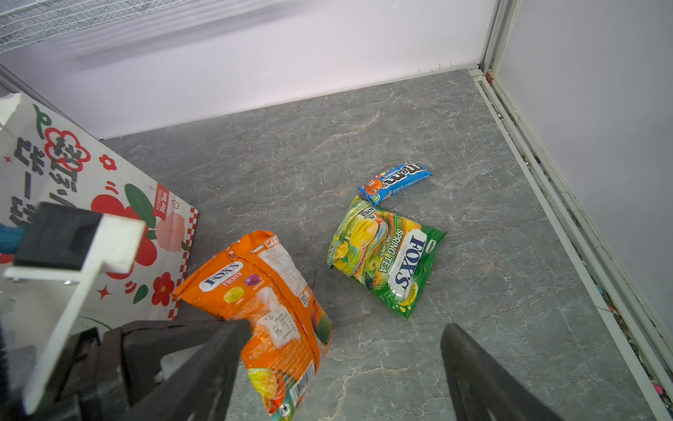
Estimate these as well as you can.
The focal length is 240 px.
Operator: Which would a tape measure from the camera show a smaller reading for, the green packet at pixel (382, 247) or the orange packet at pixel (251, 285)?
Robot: the orange packet
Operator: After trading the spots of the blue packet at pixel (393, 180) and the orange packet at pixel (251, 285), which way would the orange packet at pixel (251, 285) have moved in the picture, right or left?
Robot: right
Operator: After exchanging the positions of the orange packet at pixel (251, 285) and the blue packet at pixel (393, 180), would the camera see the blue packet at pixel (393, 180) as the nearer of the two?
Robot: yes
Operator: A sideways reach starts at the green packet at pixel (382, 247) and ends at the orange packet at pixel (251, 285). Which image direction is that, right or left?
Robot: left
